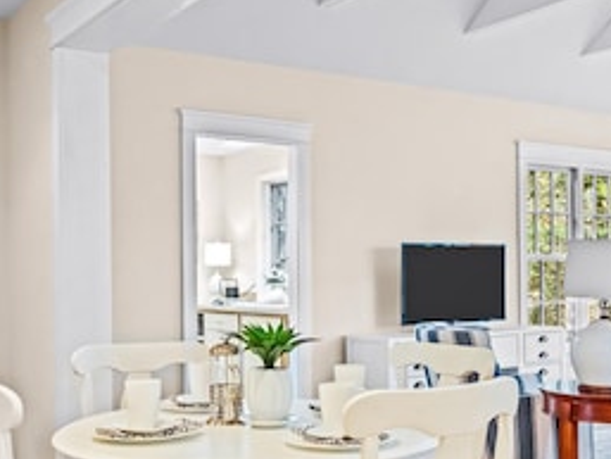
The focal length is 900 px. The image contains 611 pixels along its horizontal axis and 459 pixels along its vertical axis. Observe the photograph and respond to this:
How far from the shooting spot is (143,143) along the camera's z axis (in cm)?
483

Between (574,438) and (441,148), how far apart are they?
265 centimetres

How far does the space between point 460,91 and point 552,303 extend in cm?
183

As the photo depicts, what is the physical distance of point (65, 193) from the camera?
3.71 meters

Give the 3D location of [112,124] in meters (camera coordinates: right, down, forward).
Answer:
(-1.00, -0.54, 4.74)

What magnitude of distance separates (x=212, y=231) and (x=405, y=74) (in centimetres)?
428

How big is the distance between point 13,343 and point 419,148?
117 inches

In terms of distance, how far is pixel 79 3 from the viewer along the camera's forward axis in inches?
138

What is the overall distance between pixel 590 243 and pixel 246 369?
2157 mm

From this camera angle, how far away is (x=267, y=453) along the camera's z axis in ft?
7.26

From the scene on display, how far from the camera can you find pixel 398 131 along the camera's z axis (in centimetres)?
594

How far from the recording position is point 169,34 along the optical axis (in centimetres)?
487

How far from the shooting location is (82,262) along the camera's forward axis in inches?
147

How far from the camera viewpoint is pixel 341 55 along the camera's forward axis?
18.0 feet

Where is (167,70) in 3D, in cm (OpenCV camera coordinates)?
(-74, -85, 496)

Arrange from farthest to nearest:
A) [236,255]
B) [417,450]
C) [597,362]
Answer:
[236,255], [597,362], [417,450]

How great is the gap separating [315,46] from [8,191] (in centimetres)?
196

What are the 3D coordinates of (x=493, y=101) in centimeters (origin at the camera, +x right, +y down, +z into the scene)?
(134, -91, 648)

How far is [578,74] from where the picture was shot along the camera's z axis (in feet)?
21.7

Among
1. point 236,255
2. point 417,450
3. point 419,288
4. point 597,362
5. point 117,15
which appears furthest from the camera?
point 236,255

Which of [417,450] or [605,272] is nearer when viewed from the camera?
[417,450]

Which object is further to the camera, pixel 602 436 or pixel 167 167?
pixel 602 436

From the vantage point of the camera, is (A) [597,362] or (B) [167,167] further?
(B) [167,167]
